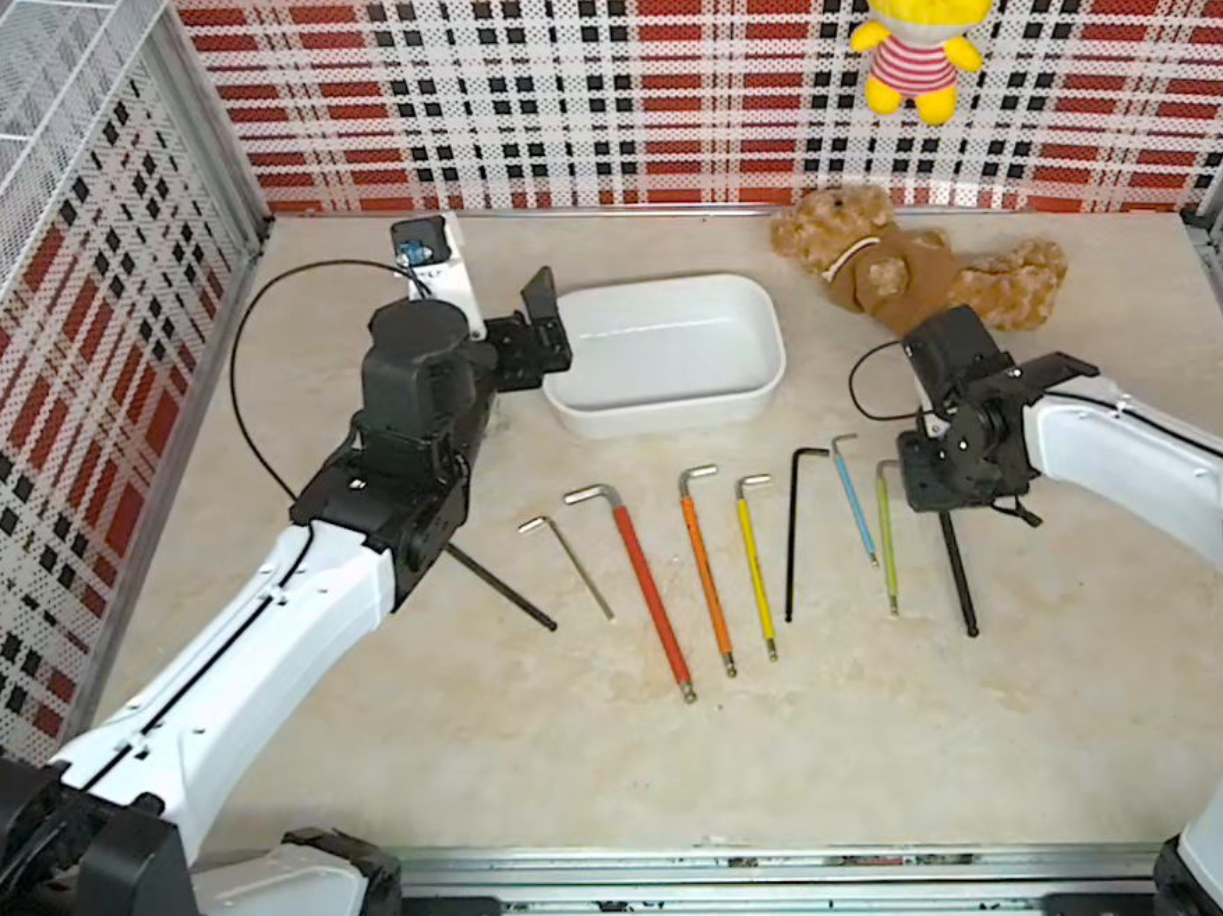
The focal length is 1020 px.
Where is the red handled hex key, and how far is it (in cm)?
(632, 545), 95.9 cm
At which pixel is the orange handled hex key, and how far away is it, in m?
(706, 569), 0.944 m
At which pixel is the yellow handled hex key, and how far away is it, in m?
(753, 552), 0.959 m
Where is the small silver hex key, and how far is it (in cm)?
(540, 519), 97.7 cm
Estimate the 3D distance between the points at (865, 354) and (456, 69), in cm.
58.5
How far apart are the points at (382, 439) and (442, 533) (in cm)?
6.7
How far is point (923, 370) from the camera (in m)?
0.80
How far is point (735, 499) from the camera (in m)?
0.99
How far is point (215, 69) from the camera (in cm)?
111.9
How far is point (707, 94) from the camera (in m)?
1.17
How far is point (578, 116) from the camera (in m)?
1.19
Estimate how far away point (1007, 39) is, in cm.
110.5
